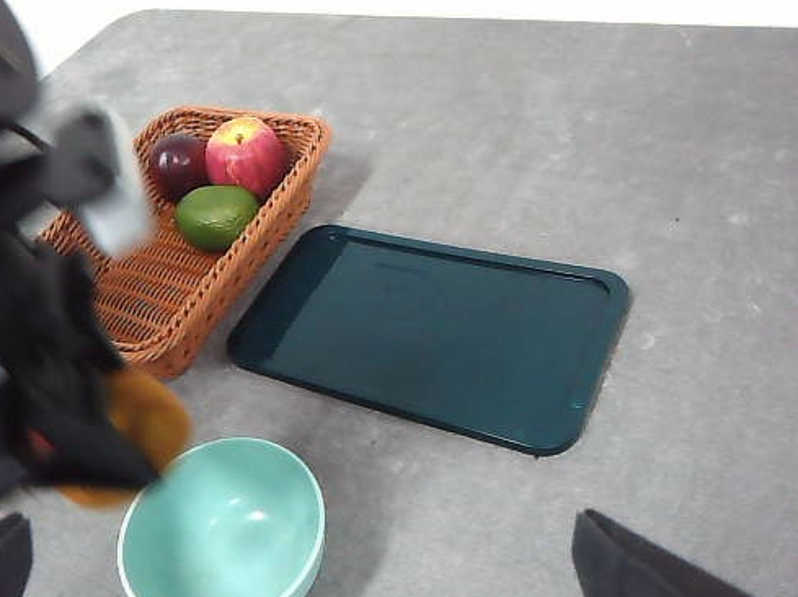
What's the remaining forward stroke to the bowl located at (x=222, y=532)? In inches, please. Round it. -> About 11 inches, forward only.
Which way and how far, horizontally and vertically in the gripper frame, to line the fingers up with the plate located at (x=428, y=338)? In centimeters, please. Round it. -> Go 9 centimeters to the right and 11 centimeters down.
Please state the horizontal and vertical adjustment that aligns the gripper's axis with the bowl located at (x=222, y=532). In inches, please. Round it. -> Aligning the claw with the bowl located at (x=222, y=532) in the tool frame takes 2 inches to the left and 8 inches down.
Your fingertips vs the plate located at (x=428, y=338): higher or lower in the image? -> The fingertips are lower in the image.
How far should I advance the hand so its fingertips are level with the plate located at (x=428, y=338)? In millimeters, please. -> Roughly 399 millimeters.
